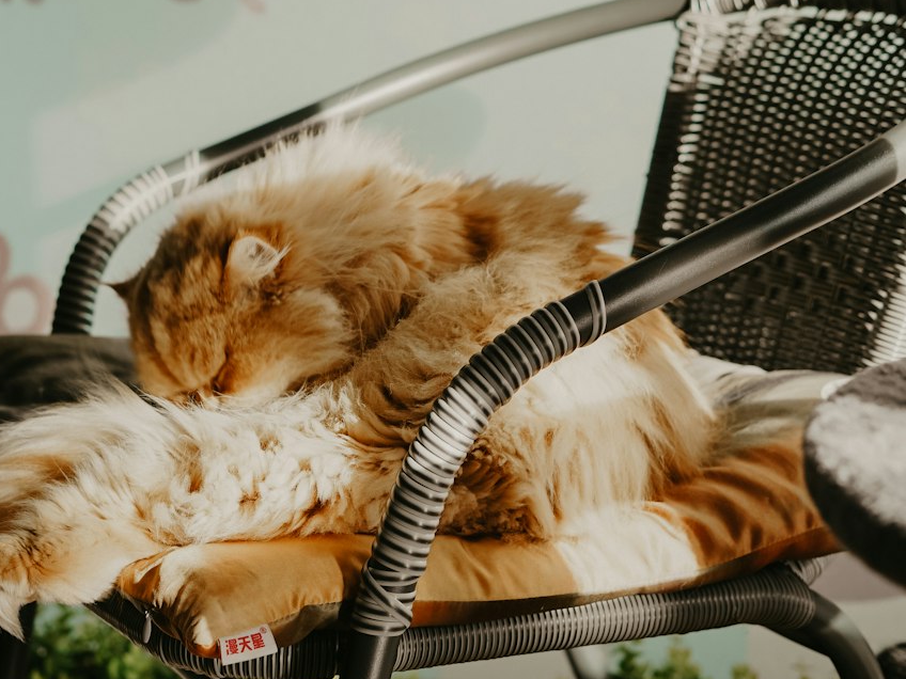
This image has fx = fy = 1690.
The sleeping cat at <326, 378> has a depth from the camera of 38.4 inches.
